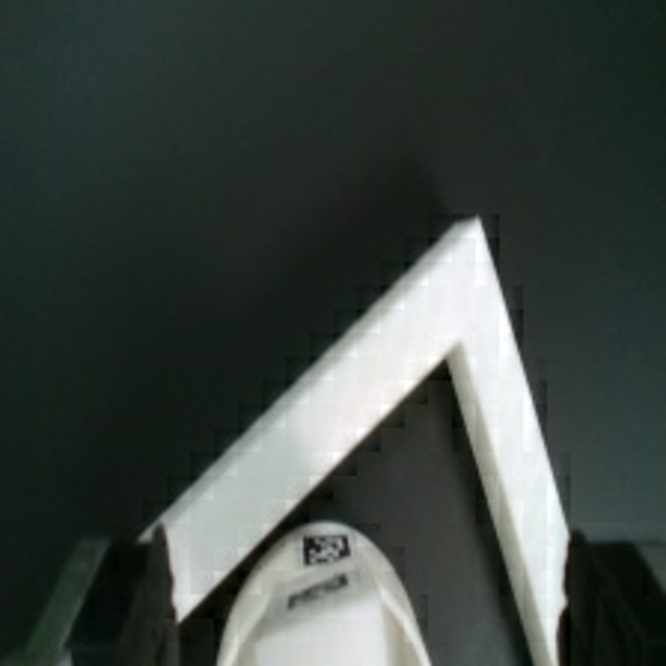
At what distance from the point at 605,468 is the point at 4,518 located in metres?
0.276

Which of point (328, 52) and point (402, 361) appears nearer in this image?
point (402, 361)

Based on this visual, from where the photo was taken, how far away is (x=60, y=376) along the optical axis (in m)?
0.203

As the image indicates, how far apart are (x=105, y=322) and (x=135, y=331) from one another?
0.012 metres

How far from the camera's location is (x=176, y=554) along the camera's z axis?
7.08 inches

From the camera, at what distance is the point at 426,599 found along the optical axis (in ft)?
0.735

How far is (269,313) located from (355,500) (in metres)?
0.063

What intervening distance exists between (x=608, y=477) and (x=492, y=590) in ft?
0.215

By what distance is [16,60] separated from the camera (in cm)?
19.5

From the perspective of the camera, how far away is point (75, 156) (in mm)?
199

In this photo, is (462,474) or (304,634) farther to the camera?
(462,474)

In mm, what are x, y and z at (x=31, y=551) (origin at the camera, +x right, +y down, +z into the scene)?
(-133, 55, 204)

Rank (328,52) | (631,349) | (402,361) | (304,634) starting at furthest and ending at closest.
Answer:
(631,349) → (328,52) → (402,361) → (304,634)

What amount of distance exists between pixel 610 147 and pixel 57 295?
254 millimetres

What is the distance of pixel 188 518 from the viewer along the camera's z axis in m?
0.180

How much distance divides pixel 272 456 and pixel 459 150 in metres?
0.116

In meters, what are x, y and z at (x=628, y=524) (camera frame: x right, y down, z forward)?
(0.144, 0.055, 0.234)

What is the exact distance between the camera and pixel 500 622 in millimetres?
228

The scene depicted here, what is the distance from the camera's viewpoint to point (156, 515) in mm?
209

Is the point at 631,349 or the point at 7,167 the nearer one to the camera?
the point at 7,167

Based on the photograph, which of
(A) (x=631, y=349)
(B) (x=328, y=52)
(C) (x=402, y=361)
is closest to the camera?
(C) (x=402, y=361)

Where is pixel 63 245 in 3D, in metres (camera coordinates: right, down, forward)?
(-0.116, -0.020, 0.200)

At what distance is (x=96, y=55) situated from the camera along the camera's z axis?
199mm
